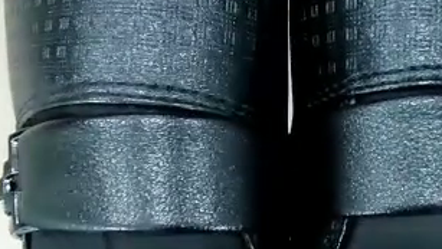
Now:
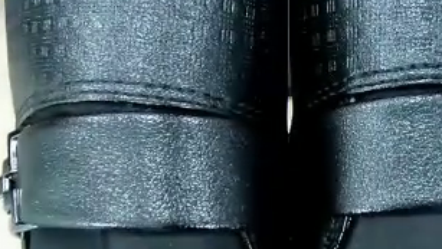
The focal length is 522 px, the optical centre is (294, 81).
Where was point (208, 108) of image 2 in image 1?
moved
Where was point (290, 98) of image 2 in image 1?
moved
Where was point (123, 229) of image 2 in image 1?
moved
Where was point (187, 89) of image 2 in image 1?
moved
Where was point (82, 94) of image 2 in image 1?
moved
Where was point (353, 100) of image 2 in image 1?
moved
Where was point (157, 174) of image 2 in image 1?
moved
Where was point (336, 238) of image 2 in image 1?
on the gripper
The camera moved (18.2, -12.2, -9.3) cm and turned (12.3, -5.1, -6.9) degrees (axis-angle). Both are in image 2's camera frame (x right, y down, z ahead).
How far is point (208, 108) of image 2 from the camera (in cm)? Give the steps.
In image 1: it moved, so can't triangulate
Depth ≈ 9.5 cm
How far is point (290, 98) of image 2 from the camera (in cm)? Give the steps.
In image 1: it moved, so can't triangulate
Depth ≈ 11.4 cm
